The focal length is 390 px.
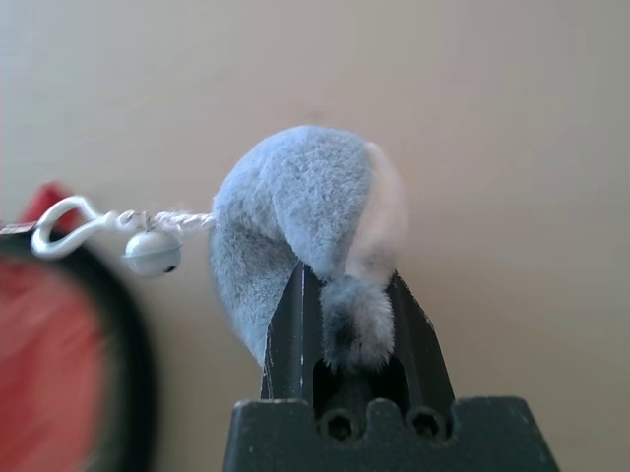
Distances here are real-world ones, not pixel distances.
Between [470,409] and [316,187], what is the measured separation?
6.1 cm

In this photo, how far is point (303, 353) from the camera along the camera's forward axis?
0.08m

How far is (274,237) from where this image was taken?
11.5cm

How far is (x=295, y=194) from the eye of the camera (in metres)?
0.10

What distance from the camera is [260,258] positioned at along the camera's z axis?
11.7 centimetres

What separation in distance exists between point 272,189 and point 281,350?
4.5 centimetres

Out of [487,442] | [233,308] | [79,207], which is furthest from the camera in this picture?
[79,207]

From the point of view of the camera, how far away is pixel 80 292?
6.07 inches

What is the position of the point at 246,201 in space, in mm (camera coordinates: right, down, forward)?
(-19, -10, 115)

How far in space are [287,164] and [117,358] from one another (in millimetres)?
98

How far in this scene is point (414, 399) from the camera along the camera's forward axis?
0.07 m

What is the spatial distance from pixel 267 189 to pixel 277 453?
7.1 cm

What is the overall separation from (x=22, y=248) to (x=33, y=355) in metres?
0.05

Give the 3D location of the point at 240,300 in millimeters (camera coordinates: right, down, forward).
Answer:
(-21, 20, 118)

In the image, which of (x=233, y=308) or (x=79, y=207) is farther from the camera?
(x=79, y=207)

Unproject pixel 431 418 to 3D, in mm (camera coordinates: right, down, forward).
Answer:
(20, 30, 62)

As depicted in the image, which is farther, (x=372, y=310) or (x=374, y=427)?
(x=372, y=310)

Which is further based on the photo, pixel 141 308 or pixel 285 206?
pixel 141 308

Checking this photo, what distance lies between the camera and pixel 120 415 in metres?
0.13

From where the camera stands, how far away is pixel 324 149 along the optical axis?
105 millimetres

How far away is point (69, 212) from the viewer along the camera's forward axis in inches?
6.94

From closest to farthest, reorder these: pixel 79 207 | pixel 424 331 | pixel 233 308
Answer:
pixel 424 331 → pixel 233 308 → pixel 79 207

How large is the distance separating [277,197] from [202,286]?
2.57 inches
